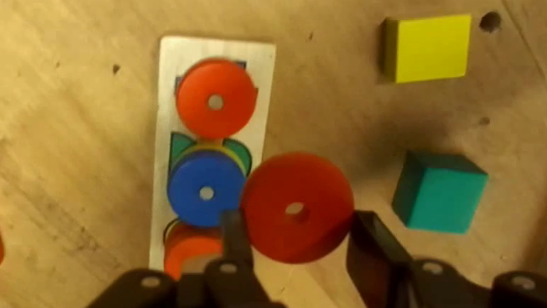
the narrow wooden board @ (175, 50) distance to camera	24.0 cm.
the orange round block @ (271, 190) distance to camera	16.3 cm.
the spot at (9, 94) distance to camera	24.4 cm.
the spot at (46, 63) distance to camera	24.1 cm.
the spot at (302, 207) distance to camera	16.6 cm.
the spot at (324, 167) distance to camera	16.5 cm.
